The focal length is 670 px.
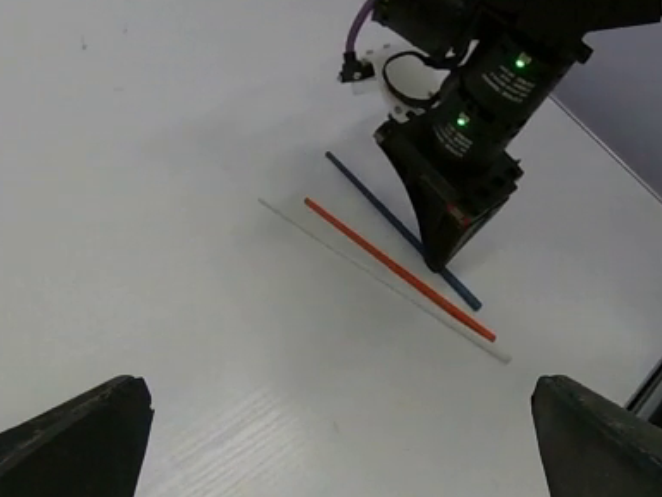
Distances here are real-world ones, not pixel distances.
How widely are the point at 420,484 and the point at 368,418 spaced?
5.4 centimetres

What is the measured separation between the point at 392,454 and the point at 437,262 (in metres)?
0.168

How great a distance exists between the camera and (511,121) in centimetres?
43.1

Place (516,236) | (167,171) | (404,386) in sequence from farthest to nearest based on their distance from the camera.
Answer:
(516,236)
(167,171)
(404,386)

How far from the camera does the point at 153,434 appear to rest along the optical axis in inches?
15.28

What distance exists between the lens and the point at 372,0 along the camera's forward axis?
16.88 inches

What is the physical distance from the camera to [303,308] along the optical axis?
0.479 meters

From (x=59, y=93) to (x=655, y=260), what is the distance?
0.562m

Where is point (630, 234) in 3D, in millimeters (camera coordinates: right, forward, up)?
(305, 674, 14)

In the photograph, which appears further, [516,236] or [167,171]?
[516,236]

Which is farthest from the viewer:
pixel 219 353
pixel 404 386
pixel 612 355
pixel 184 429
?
pixel 612 355

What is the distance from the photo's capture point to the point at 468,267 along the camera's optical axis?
1.850 ft

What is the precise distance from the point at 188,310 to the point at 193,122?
0.176 m

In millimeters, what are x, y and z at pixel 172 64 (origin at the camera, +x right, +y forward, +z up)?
(-132, 587, 153)

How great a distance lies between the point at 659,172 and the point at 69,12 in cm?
64.5

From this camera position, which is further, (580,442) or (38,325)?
(38,325)

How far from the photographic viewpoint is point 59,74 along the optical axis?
0.534 m

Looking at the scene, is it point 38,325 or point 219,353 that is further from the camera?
point 219,353

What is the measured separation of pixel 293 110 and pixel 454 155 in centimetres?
19.4

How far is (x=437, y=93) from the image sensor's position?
0.487 m

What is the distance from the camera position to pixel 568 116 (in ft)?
2.525

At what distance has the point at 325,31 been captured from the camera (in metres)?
0.694

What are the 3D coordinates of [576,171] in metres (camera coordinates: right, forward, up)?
(0.260, 0.707, 0.081)
